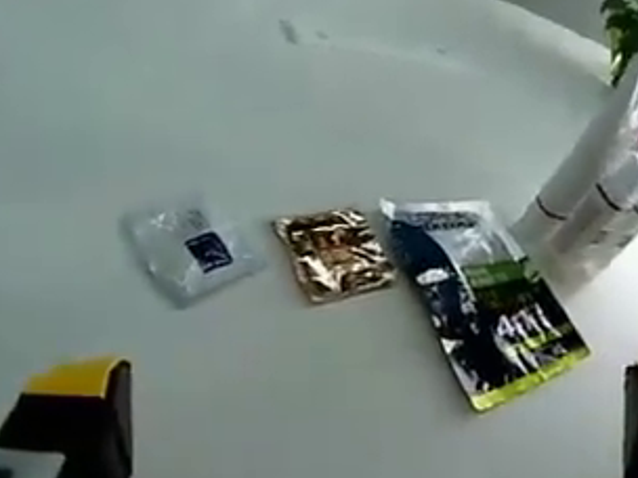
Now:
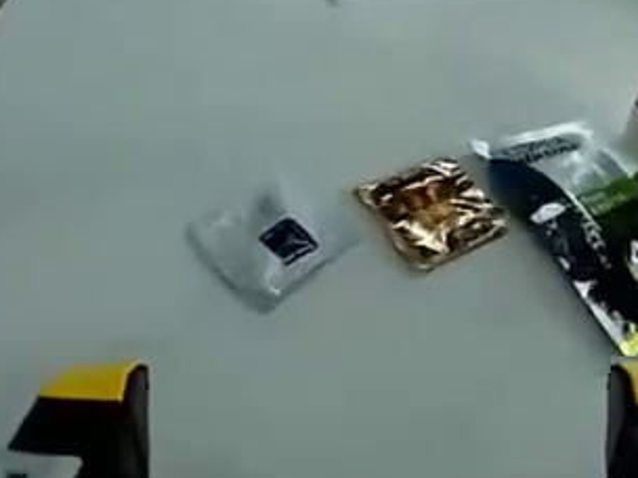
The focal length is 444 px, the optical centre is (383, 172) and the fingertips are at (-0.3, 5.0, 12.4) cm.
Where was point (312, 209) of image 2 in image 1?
[233, 229]
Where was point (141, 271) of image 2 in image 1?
[77, 250]
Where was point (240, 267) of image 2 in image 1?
[165, 266]
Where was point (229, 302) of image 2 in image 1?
[150, 296]
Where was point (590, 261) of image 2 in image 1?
[460, 324]
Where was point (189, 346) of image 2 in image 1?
[111, 327]
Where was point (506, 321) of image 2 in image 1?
[378, 360]
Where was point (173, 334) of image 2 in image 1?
[98, 315]
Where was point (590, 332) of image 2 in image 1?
[449, 385]
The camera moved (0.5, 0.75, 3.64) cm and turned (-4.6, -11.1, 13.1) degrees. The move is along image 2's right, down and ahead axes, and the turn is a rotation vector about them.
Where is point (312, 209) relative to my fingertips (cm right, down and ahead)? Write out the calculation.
Match in image 1: (233, 229)
Lens distortion: too large to triangulate
Depth ≈ 22.7 cm
Right of the camera = (x − centre x) × depth / focal length = (312 − 383) × 22.7 / 444 = -3.6 cm
Down from the camera = (y − centre y) × depth / focal length = (209 − 172) × 22.7 / 444 = 1.9 cm
From the fingertips = (right, down, depth) − fingertips = (-3.6, 1.9, 22.7) − (-0.3, 5.0, 12.4) = (-3.3, -3.1, 10.3) cm
Between the fingers? no
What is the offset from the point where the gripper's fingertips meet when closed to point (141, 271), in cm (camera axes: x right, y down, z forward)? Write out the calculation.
Match in image 1: (77, 250)
Lens distortion: too large to triangulate
Depth ≈ 18.6 cm
Right of the camera ≈ -11.6 cm
Down from the camera ≈ 4.7 cm
From the fingertips = (right, down, depth) − fingertips = (-11.6, 4.7, 18.6) − (-0.3, 5.0, 12.4) = (-11.3, -0.3, 6.2) cm
Between the fingers? no
